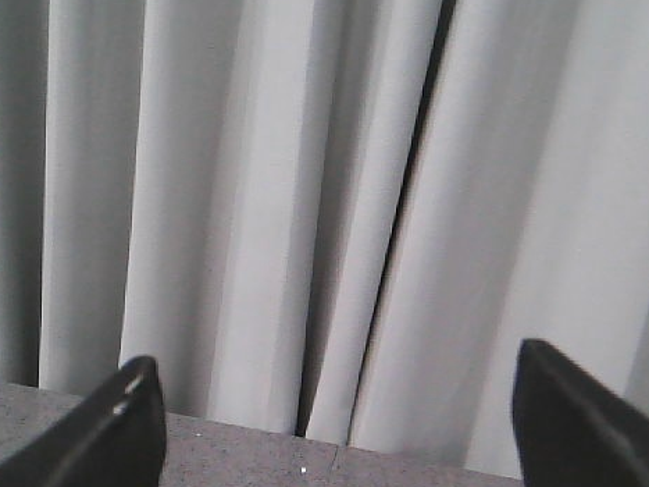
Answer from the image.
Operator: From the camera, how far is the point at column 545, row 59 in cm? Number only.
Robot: 60.2
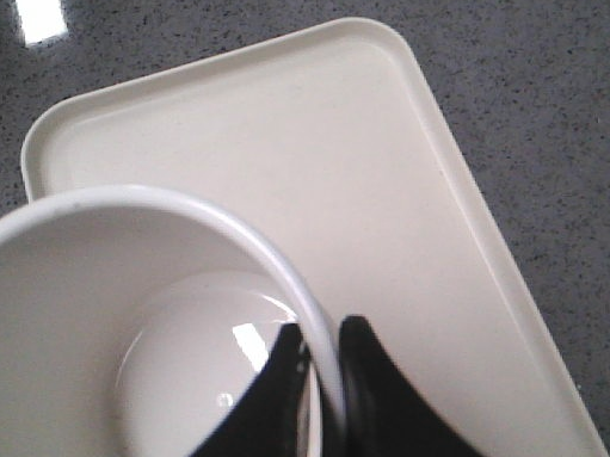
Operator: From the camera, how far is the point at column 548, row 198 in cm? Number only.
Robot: 31.9
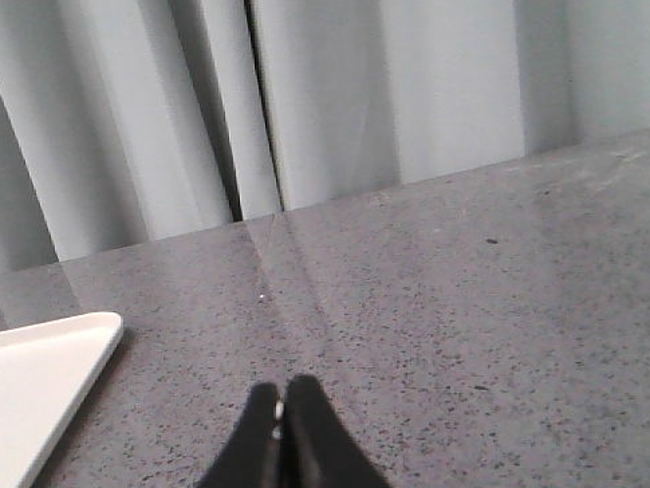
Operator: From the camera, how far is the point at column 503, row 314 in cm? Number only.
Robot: 36.5
